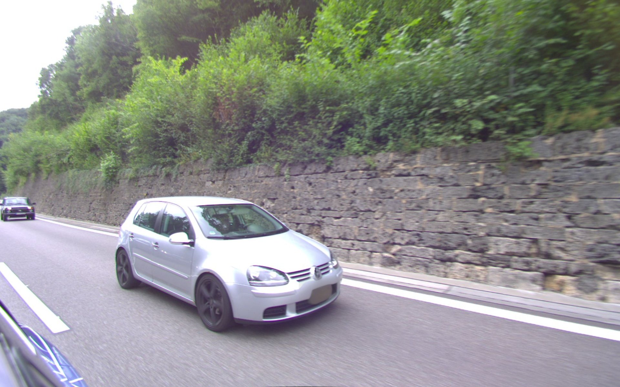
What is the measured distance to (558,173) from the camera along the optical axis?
466 centimetres

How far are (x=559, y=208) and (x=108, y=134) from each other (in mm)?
20260

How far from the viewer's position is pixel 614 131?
438cm

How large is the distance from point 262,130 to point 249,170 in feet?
3.89

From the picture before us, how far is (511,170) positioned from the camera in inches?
201

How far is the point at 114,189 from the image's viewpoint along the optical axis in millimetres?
16723

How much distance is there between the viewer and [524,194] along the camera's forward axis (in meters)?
4.89

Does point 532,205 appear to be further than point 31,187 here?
No

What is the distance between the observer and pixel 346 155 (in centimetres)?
735

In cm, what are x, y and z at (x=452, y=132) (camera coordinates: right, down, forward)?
(270, -106, 590)

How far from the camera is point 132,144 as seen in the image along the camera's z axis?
16253 millimetres

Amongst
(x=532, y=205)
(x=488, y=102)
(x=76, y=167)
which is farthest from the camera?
(x=76, y=167)

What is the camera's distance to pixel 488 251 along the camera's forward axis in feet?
16.5

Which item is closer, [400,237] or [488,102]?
[488,102]

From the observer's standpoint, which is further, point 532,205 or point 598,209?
point 532,205

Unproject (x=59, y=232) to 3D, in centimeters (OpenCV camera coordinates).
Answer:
(-1112, 176, 1458)

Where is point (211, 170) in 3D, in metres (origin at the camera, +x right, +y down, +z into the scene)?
(-3.13, -0.72, 10.76)

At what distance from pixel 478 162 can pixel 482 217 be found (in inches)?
36.1

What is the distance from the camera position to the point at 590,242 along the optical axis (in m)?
4.23

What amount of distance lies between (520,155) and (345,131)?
393 centimetres

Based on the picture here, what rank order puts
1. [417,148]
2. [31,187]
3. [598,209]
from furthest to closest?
[31,187] > [417,148] > [598,209]

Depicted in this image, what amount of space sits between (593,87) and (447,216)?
278 centimetres

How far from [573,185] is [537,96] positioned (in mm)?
1548
